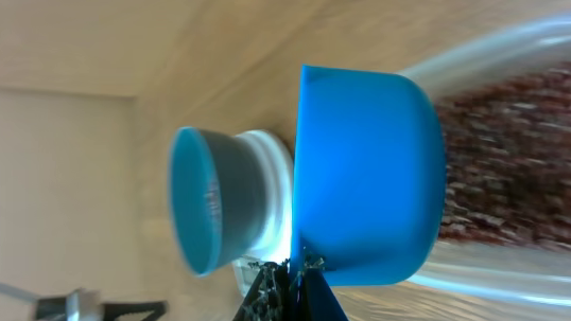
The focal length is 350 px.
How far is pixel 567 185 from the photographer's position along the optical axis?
6.36 inches

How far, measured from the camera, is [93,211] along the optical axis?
3.628 ft

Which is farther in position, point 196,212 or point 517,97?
point 196,212

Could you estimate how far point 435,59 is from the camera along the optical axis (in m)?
0.244

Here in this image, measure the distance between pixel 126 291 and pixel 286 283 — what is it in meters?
1.214

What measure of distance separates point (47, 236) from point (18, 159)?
241mm

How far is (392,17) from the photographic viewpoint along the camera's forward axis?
0.897ft

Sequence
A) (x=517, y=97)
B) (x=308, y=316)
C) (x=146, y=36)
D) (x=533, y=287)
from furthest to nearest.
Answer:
(x=146, y=36)
(x=533, y=287)
(x=517, y=97)
(x=308, y=316)

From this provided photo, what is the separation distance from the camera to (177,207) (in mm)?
458

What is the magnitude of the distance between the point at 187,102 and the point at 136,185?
569mm

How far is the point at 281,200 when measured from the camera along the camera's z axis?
37.7 centimetres

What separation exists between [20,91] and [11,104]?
1.82 inches

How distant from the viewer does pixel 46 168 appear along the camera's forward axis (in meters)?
1.061

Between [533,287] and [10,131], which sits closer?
[533,287]

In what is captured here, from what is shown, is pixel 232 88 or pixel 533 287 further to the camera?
pixel 232 88

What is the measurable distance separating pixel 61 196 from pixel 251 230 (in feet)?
3.133

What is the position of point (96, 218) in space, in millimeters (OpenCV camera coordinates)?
(-594, 183, 1106)

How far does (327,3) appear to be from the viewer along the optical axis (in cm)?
33.6

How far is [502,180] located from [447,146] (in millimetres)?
36

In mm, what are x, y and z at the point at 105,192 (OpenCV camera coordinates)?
(-579, 102, 1133)

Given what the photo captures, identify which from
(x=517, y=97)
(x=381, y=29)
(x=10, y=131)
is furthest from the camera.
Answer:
(x=10, y=131)

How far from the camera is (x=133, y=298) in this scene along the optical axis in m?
1.118

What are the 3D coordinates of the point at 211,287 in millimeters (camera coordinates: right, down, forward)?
(-132, 229, 628)
